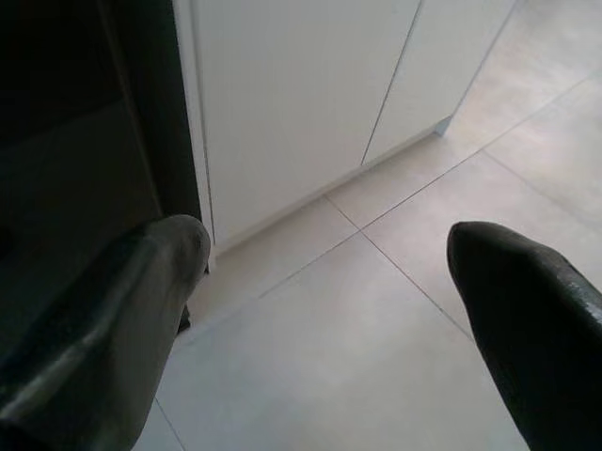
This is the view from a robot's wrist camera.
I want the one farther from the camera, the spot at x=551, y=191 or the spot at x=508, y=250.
the spot at x=551, y=191

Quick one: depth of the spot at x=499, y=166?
114.1 cm

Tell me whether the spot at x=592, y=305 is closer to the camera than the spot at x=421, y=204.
yes

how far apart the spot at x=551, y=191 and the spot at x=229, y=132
97.9 cm

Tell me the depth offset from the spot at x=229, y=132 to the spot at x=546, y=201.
50.3 cm

